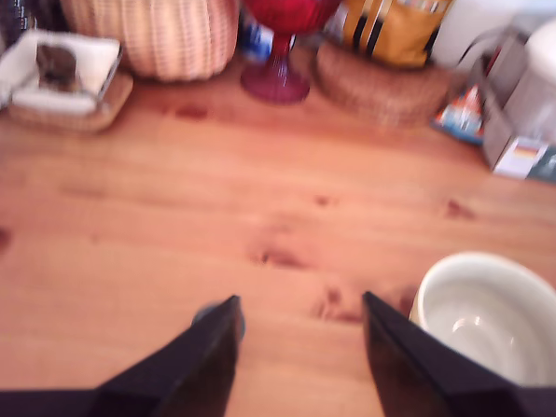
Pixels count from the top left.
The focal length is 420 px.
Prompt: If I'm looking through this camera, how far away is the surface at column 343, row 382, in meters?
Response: 0.323 m

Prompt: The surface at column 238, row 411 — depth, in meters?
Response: 0.300 m

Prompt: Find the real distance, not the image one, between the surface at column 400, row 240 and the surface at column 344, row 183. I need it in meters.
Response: 0.091 m

